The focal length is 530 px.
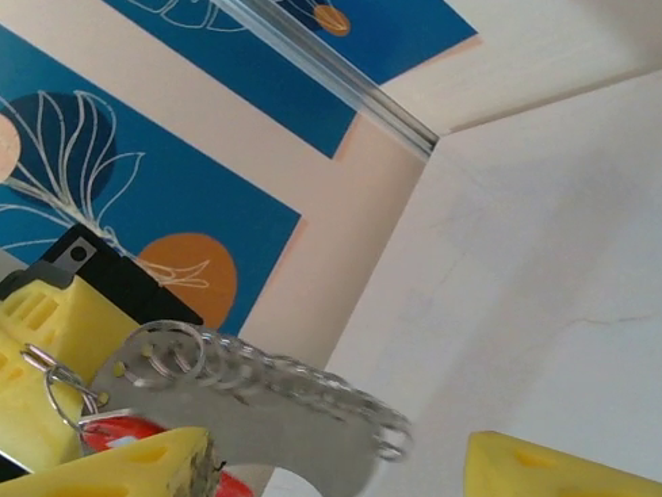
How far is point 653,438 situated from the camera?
37.2 cm

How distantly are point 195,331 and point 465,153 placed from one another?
0.732 m

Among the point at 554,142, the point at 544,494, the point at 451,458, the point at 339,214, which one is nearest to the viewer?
the point at 544,494

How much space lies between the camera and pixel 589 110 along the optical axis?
2.033 ft

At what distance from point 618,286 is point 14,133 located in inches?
29.21

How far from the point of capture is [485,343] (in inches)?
22.11

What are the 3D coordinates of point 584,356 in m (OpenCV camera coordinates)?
(0.219, 0.094, 0.454)

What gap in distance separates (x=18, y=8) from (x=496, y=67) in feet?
2.101

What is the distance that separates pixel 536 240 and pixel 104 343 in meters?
0.521

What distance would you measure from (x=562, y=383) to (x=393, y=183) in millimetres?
553

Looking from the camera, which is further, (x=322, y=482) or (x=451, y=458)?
(x=451, y=458)

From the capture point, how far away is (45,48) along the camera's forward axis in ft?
2.379

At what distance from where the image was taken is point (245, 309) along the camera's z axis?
0.836m

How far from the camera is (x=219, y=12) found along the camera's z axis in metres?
0.822

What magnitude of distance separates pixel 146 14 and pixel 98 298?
2.435ft

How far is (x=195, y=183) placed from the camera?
806 millimetres

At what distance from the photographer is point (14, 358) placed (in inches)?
5.65

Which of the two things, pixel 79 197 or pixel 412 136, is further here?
pixel 412 136

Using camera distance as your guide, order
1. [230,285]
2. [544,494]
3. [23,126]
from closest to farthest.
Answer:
1. [544,494]
2. [23,126]
3. [230,285]

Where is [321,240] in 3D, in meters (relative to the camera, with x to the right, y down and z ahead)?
(-0.016, -0.013, 0.891)

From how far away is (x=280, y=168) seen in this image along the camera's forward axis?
0.862 metres

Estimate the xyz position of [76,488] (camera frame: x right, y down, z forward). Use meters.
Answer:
(-0.034, 0.032, 0.070)
